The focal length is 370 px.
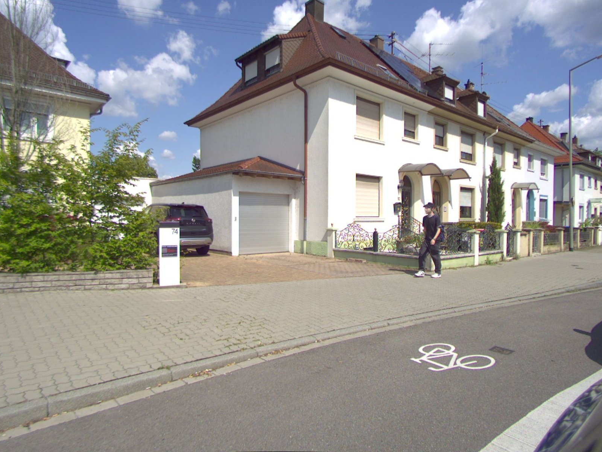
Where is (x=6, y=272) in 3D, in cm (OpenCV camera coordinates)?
(-493, 76, 600)

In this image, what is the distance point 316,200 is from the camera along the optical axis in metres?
13.3

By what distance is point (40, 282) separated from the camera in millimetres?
6034

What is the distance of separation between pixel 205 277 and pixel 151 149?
9.29ft

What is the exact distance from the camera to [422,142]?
16842mm

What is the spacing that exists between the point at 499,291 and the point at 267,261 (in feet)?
19.3

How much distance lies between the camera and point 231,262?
10735mm

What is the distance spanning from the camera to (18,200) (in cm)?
637

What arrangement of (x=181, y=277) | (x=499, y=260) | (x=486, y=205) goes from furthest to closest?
(x=486, y=205), (x=499, y=260), (x=181, y=277)

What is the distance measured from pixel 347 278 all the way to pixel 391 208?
7.63m

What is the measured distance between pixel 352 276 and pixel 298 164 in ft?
20.7

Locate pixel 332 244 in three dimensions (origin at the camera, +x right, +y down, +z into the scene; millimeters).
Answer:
(1063, 612, 12739)

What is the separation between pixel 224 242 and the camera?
41.7 ft

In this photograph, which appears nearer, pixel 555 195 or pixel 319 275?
pixel 319 275

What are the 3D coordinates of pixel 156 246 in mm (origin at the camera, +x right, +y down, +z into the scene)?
(-2790, 392, 7074)

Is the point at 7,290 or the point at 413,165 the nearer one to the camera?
the point at 7,290

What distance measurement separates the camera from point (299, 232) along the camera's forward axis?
14.1 metres

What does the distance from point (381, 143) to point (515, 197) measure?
1413cm

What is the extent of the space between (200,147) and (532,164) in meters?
22.5

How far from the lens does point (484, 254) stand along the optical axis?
11820mm

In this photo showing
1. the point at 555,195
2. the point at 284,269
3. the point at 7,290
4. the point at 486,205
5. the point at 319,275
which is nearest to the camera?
the point at 7,290

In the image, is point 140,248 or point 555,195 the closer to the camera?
point 140,248

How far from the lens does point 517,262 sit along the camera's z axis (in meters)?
12.2
